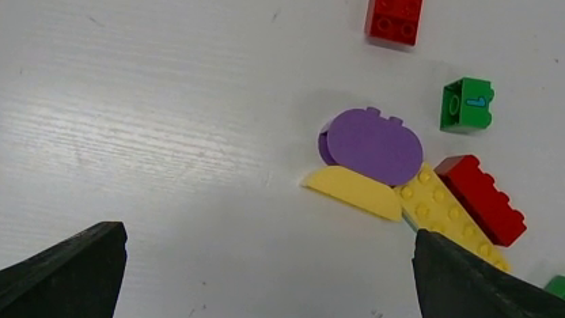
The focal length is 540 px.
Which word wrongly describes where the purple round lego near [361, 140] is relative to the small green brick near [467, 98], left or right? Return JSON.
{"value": "right"}
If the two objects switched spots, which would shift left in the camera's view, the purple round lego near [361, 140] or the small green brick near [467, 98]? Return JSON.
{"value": "the small green brick"}
